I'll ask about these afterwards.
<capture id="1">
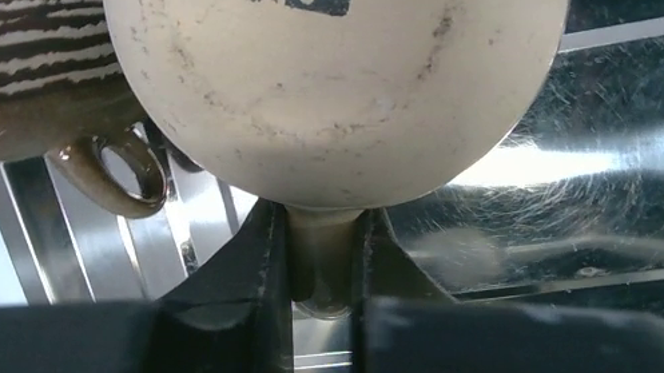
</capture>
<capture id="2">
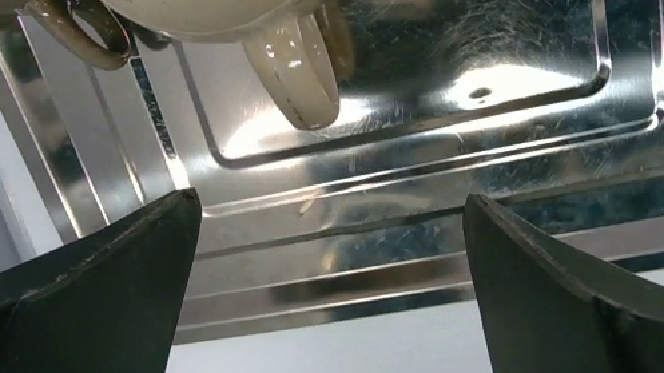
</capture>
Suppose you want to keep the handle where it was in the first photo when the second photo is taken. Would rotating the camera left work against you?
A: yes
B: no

A

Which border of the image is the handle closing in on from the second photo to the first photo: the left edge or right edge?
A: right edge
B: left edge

B

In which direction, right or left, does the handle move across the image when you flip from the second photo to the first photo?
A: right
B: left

B

